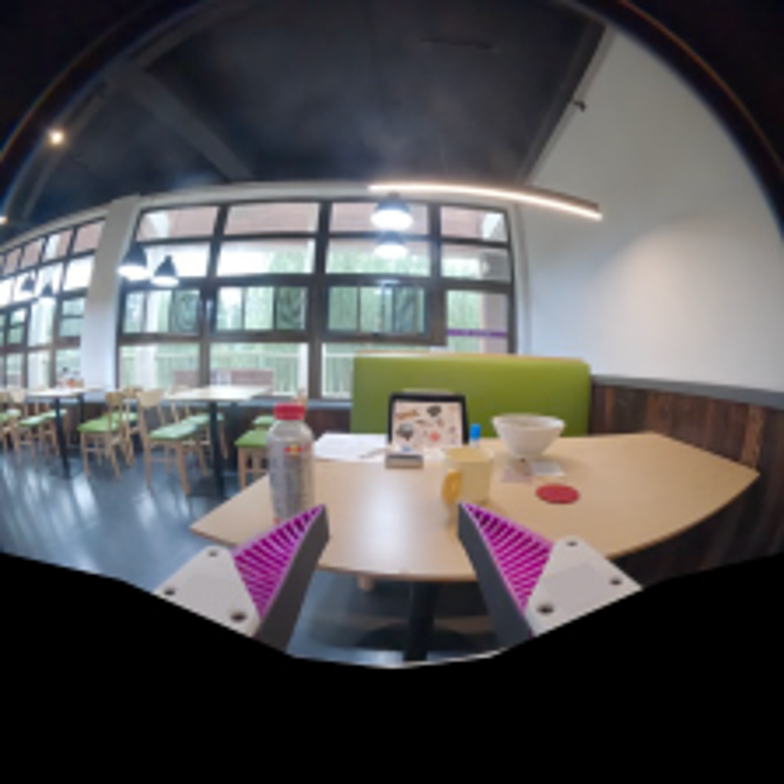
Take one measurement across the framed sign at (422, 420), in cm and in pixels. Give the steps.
Actual size ≈ 25.2 cm
Edges: (390, 420), (467, 420)
Apparent size = 467 − 390 = 77 px
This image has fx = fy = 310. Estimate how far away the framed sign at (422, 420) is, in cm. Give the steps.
Depth = focal length × actual size / apparent size = 310 × 25.2 / 77 = 101.5 cm
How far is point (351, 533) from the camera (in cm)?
39.8
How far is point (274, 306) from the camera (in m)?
3.168
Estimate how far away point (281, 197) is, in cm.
294.2
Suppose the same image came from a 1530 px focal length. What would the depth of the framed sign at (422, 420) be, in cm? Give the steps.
Depth = focal length × actual size / apparent size = 1530 × 25.2 / 77 = 500.7 cm
